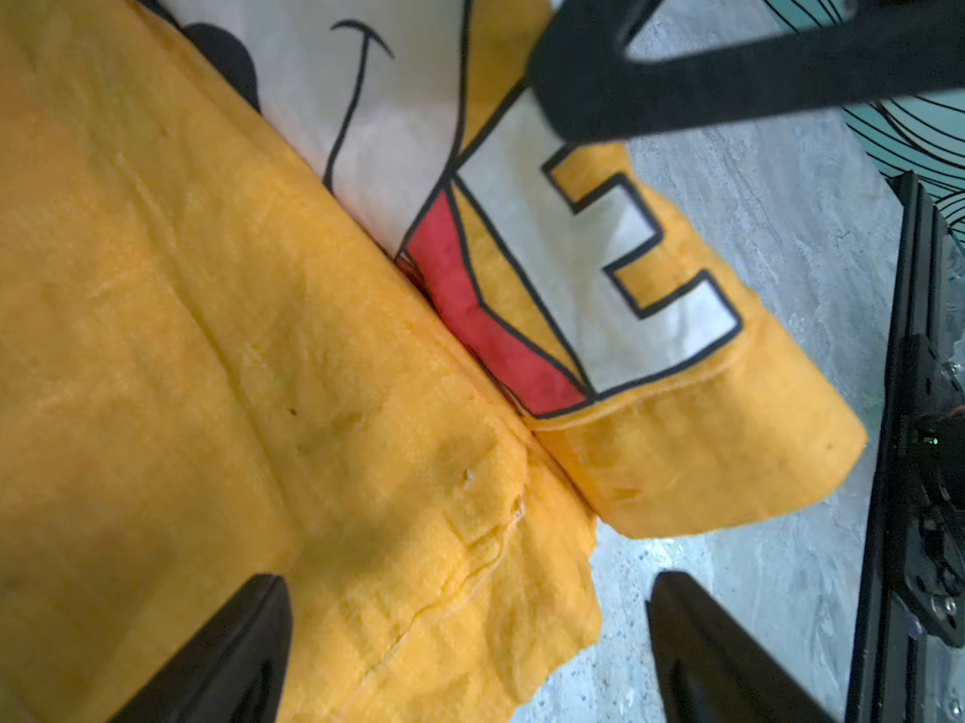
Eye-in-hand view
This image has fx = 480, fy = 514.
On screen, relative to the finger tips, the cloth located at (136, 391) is higher.
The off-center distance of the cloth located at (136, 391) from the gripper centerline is 8.9 cm to the left.
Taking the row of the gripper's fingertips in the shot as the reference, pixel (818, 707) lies below it.
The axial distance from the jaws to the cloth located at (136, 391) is 4.3 cm.
